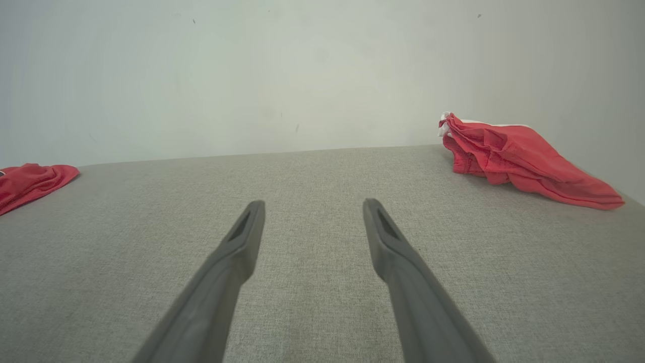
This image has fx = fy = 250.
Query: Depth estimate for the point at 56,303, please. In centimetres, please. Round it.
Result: 20 centimetres
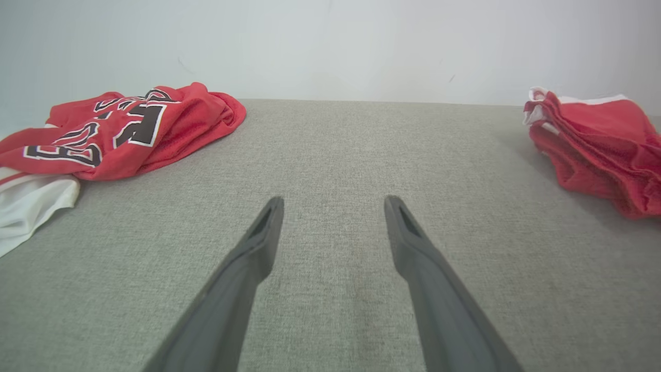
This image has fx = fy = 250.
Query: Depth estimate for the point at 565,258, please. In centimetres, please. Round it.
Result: 17 centimetres
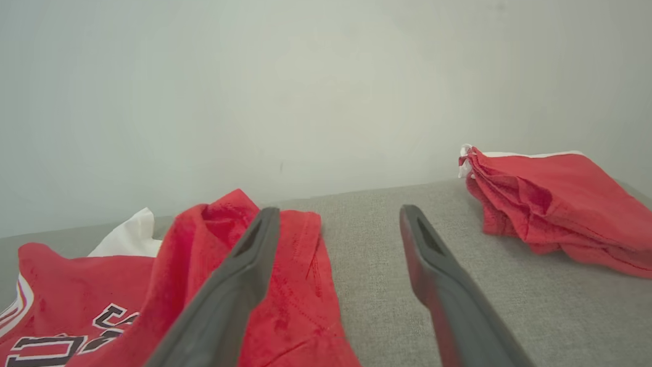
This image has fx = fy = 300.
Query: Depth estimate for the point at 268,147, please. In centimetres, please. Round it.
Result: 55 centimetres
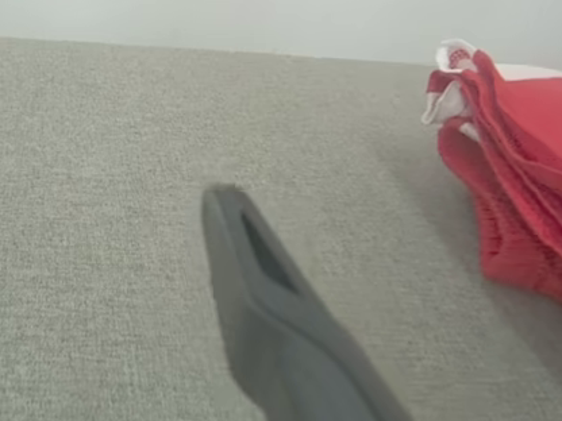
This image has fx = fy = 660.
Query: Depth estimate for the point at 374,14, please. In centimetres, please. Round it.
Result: 67 centimetres
